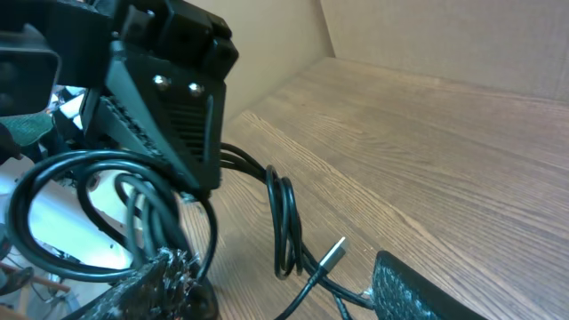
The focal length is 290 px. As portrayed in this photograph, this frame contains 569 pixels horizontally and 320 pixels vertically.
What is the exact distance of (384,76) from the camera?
2.762ft

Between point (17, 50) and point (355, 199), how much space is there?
1.685 ft

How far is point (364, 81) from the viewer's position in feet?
2.84

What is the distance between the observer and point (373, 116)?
0.72 meters

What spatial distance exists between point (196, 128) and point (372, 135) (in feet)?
1.88

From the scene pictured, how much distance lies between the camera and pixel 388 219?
0.49 m

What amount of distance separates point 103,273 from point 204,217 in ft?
1.87

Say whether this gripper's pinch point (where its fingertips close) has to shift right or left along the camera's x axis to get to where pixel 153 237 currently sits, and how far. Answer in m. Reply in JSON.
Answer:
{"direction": "left", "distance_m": 0.056}

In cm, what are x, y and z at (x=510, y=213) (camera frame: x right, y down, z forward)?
(33.8, 8.2, 42.3)

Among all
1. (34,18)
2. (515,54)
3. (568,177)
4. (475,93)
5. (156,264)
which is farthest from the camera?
(475,93)

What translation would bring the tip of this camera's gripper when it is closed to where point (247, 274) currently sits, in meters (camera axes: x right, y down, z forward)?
(-0.062, 0.174, 0.425)

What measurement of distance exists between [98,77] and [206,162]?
83 mm

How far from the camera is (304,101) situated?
0.91 m

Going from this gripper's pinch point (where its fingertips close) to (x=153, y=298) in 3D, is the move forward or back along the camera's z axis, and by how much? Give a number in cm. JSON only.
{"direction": "back", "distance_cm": 2.5}

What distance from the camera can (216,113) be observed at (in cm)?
17.0

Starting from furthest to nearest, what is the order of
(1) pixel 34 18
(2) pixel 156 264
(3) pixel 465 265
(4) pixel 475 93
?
(4) pixel 475 93
(3) pixel 465 265
(1) pixel 34 18
(2) pixel 156 264

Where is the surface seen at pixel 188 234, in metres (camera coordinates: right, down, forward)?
(-0.216, 0.174, 0.662)

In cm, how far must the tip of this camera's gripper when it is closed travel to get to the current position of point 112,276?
8.6

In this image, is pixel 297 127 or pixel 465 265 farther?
pixel 297 127

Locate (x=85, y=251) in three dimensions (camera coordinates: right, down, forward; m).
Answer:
(-0.262, 0.123, 0.381)

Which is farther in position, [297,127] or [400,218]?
[297,127]

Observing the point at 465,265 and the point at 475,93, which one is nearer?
the point at 465,265

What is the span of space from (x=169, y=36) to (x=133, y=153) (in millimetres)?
69

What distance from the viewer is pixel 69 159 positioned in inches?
4.95

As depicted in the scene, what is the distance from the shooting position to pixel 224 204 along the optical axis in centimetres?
69.0

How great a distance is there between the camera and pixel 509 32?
0.55 metres

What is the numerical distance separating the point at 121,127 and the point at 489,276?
0.46 meters
